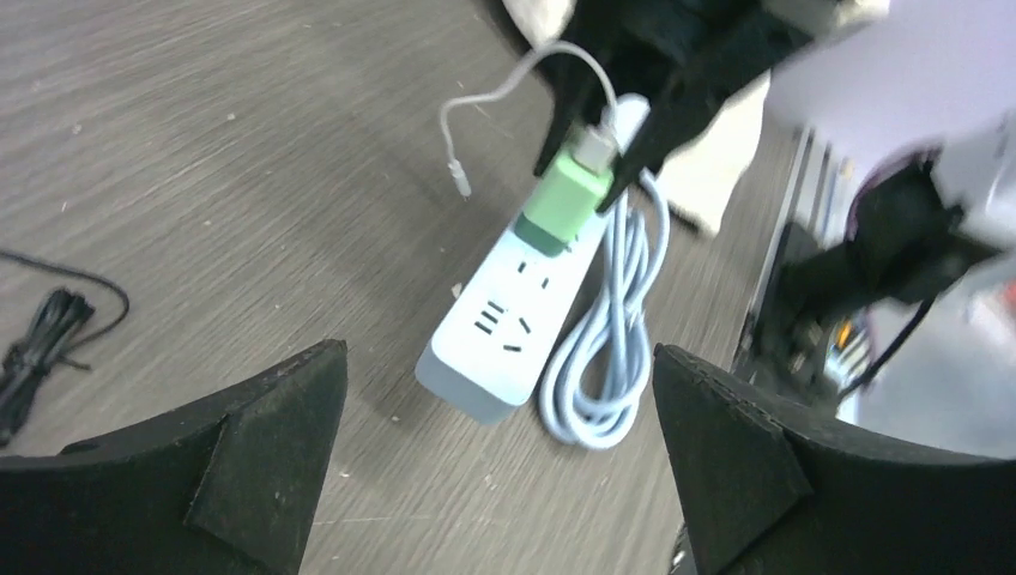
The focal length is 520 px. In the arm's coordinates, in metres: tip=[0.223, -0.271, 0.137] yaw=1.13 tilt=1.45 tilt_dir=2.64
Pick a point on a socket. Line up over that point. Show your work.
Socket: pixel (488, 350)
Going straight down, the gripper lands at: (382, 452)
Error right in the picture ≈ 0.016 m
Error up in the picture ≈ 0.022 m
Picture right, in the arm's axes = (cos(yaw), sin(yaw)) = (cos(1.13), sin(1.13)) = (0.427, 0.904)
Picture up, in the arm's axes = (-sin(yaw), cos(yaw)) = (-0.904, 0.427)
Move = error right × picture right + error up × picture up = 0.016 × (0.427, 0.904) + 0.022 × (-0.904, 0.427) = (-0.013, 0.024) m
Goal = tip + move = (0.223, -0.271) + (-0.013, 0.024) = (0.210, -0.247) m
Distance to move = √((-0.013)² + 0.024²) = 0.027 m
Lined up before moving (within 0.02 m)? 0.027 ≥ 0.02, so no
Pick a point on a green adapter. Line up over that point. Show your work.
Green adapter: pixel (573, 188)
Going straight down, the gripper lands at: (382, 452)
Error right in the picture ≈ 0.038 m
Error up in the picture ≈ 0.086 m
Picture right, in the arm's axes = (cos(yaw), sin(yaw)) = (cos(1.13), sin(1.13)) = (0.427, 0.904)
Picture up, in the arm's axes = (-sin(yaw), cos(yaw)) = (-0.904, 0.427)
Move = error right × picture right + error up × picture up = 0.038 × (0.427, 0.904) + 0.086 × (-0.904, 0.427) = (-0.062, 0.071) m
Goal = tip + move = (0.223, -0.271) + (-0.062, 0.071) = (0.161, -0.200) m
Distance to move = √((-0.062)² + 0.071²) = 0.094 m
Lined up before moving (within 0.02 m)? 0.094 ≥ 0.02, so no
